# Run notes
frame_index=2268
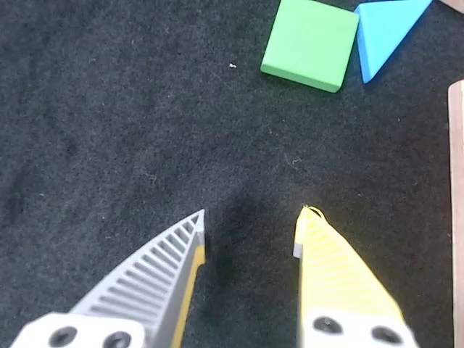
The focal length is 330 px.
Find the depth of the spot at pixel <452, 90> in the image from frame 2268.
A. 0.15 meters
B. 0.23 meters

A

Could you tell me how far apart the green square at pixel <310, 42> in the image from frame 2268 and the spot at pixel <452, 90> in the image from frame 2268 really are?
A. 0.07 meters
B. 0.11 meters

A

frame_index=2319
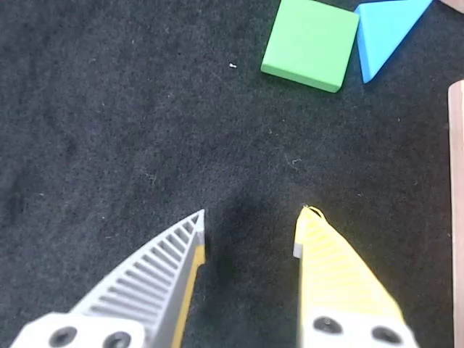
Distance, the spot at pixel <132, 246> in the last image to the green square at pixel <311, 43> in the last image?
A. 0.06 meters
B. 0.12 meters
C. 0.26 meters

B

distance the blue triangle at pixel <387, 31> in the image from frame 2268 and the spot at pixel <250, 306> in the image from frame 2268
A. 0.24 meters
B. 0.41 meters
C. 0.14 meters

C

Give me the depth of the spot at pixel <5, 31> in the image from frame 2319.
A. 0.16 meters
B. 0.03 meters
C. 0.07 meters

A

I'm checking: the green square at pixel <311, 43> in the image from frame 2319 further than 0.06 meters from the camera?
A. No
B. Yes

B

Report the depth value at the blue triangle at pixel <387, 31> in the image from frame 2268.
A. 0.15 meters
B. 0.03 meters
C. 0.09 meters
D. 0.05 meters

A

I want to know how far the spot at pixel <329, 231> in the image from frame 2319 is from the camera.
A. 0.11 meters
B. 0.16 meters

A

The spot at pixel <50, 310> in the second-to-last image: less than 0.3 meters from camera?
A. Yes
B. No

A

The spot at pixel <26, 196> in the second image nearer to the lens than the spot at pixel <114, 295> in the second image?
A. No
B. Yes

A

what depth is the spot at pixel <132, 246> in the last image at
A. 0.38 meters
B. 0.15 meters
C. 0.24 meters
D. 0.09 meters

B

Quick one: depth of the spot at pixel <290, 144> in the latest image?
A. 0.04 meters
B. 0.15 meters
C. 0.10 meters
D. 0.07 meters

B

